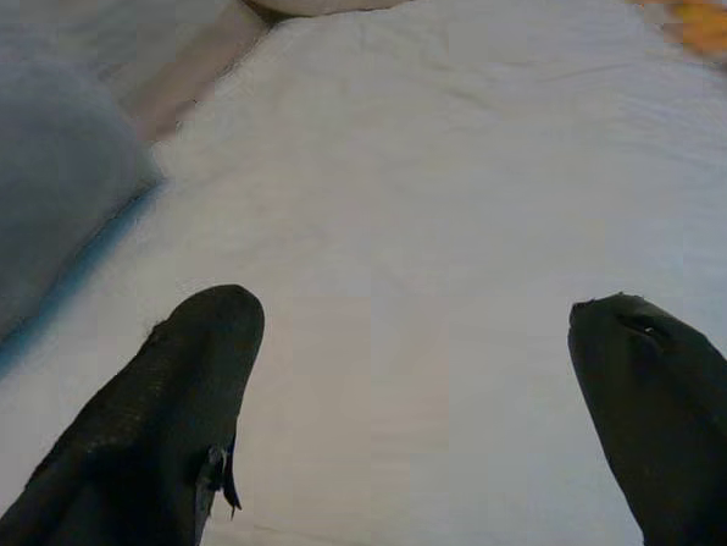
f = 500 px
The 3D distance between the spot at pixel [410, 433] and the spot at pixel [611, 465] comes to 9 in.
The 3D distance between the spot at pixel [410, 447] and the spot at pixel [481, 429] comes to 2 in.
The 3D distance between the spot at pixel [411, 419] and the spot at pixel [207, 365] comes to 10 in.
The spot at pixel [410, 447] is at a depth of 12 in.
